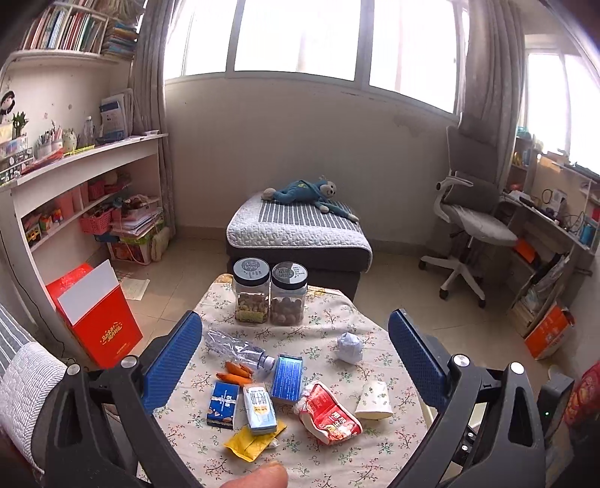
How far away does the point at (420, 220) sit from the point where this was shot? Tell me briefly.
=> Roughly 149.6 cm.
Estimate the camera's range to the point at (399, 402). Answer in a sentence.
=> The camera is 42.1 cm from the point at (399, 402).
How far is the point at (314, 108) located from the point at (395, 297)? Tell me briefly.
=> 116.2 cm or so.
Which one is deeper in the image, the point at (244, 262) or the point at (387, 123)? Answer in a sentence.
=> It's the point at (387, 123).
